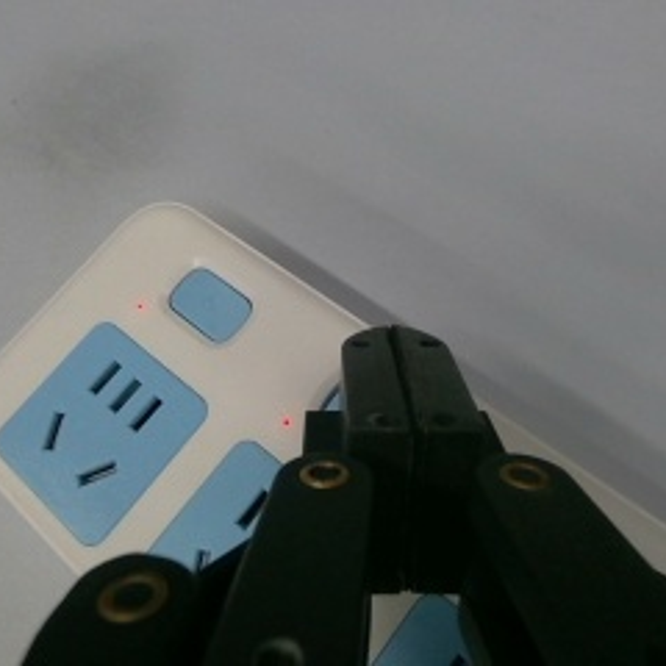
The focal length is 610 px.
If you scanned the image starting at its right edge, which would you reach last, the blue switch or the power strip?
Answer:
the power strip
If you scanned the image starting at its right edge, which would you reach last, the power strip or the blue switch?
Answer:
the power strip
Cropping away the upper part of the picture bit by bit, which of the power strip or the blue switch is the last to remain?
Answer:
the power strip
